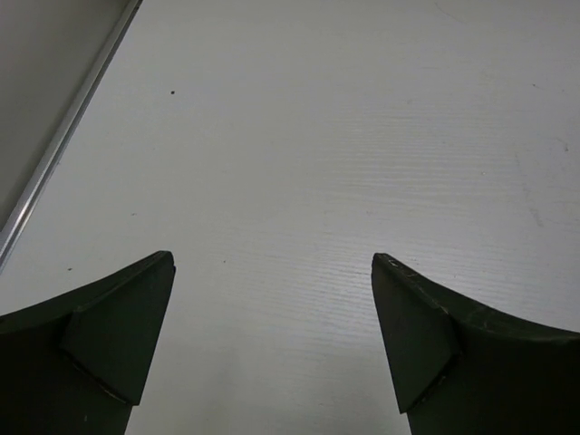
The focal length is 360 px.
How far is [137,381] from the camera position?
0.115 m

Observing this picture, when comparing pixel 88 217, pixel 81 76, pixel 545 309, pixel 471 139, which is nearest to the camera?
pixel 545 309

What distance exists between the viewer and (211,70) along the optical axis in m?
0.329

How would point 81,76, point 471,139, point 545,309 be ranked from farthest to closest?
point 81,76
point 471,139
point 545,309

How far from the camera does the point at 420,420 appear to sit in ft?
0.315

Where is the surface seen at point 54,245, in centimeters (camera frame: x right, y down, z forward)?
(-17.7, 1.9, 27.3)

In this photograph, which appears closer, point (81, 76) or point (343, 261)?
point (343, 261)

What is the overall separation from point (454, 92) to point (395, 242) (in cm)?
13.6

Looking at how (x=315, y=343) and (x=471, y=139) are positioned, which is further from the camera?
(x=471, y=139)

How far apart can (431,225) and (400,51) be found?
164mm

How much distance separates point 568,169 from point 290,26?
0.259 m

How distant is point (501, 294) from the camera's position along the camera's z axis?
0.207 meters

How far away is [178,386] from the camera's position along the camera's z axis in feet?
0.699

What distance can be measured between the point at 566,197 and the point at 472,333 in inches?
8.48

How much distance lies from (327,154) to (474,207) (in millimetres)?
107

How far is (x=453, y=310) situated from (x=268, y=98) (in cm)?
25.7

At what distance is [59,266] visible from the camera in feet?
0.864

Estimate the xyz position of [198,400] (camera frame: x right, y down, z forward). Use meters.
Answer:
(-0.050, 0.105, 0.208)

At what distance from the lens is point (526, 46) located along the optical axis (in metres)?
0.283

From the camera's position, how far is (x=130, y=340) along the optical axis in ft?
0.360

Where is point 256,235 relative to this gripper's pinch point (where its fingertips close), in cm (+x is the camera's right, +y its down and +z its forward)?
(-1.4, -0.7, 9.9)

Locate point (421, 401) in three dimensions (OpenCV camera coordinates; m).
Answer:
(0.037, 0.049, 0.095)

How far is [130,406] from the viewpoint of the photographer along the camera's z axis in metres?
0.111

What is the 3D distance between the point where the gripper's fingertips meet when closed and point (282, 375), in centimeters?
9.3

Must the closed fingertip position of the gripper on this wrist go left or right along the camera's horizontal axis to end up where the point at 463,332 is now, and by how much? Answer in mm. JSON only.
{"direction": "right", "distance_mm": 43}

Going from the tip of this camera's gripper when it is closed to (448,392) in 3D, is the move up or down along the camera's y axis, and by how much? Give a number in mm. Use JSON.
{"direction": "down", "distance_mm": 22}

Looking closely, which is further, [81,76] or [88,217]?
[81,76]
